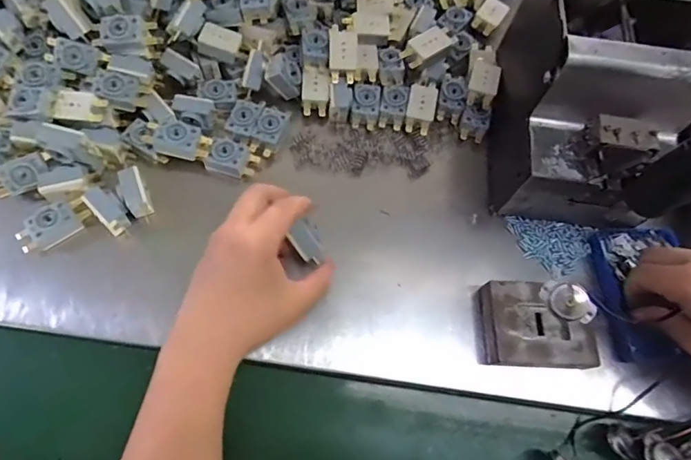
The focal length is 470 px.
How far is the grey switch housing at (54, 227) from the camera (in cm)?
39.8
